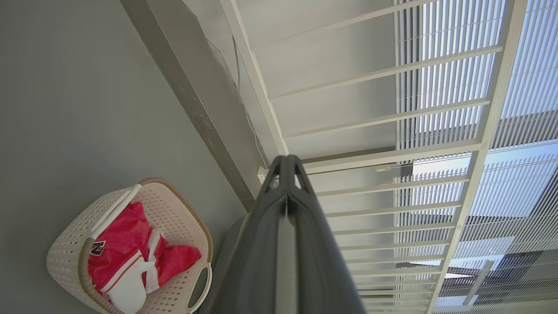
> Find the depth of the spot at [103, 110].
48 centimeters
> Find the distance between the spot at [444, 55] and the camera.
75 centimeters
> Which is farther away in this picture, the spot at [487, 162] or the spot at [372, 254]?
the spot at [372, 254]
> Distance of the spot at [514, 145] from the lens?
96 centimeters
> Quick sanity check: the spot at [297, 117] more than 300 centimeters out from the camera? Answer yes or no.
no
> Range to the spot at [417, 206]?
114 centimeters
